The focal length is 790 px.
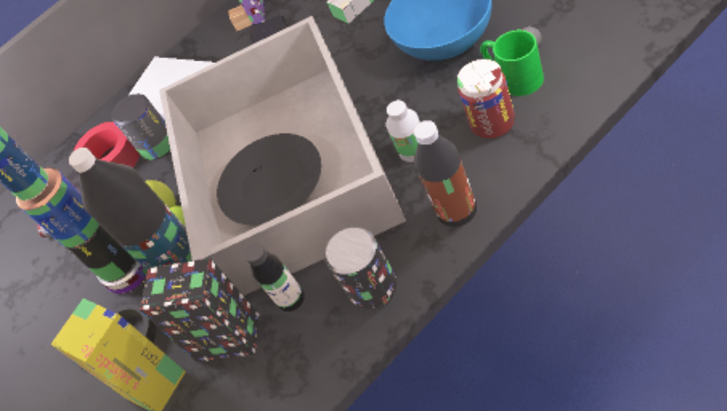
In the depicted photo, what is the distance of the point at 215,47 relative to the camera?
1602 millimetres

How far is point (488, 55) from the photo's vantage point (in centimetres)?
129.9

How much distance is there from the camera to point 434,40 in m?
1.405

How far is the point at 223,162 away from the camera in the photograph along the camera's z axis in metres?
1.398

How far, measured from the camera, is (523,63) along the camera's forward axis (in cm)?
121.8

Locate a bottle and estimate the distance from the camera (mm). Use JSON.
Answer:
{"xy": [403, 129], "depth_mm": 1210}

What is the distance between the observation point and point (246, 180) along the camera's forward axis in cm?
135.0

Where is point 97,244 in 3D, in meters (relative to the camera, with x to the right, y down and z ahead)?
(-0.408, 0.060, 1.203)

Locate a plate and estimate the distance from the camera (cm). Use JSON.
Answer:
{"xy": [272, 182], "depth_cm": 132.9}

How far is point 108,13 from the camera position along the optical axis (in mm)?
1533

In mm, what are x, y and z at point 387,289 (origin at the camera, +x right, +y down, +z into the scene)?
(33, 117, 1115)

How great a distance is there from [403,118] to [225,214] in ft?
1.113

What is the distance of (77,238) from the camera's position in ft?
3.839
